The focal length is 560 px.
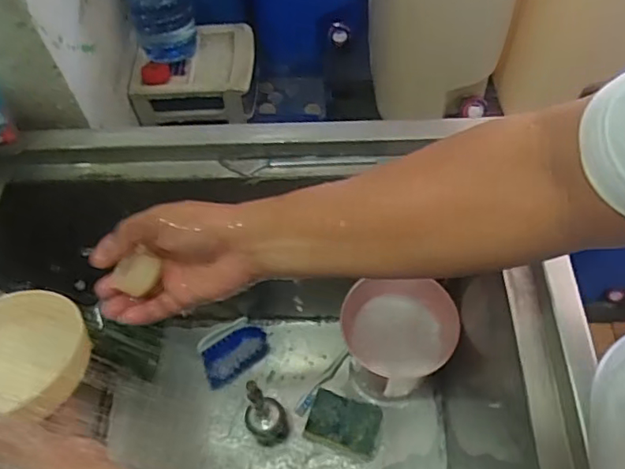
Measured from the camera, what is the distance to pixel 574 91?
78.7cm

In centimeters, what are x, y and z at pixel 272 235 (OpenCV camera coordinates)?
(-2.9, 0.1, 40.1)

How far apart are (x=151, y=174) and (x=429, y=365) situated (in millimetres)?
411

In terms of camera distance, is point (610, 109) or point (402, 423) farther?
point (402, 423)

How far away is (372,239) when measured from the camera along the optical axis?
38.1 cm

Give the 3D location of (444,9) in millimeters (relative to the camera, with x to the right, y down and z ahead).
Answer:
(169, -287, 716)

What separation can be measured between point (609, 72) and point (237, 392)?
2.298 feet

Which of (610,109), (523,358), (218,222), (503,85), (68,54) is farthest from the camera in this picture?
(503,85)

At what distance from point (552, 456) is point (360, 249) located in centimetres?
23.0

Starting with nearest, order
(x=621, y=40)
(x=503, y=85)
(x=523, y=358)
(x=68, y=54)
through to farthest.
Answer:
(x=523, y=358), (x=68, y=54), (x=621, y=40), (x=503, y=85)

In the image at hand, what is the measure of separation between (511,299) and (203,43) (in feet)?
1.792

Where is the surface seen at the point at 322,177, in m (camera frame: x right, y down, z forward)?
(0.010, -0.060, 0.586)

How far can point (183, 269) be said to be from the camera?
443 mm

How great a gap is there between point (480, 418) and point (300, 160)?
0.482 m

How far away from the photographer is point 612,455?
0.351 metres

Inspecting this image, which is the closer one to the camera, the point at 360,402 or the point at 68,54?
the point at 68,54

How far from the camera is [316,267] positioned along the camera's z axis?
400 millimetres

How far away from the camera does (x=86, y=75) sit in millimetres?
620

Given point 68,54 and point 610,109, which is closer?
point 610,109

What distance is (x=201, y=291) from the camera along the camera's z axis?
430 millimetres

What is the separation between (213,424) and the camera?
0.823m

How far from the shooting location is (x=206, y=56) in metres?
0.783

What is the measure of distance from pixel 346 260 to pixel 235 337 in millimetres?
500
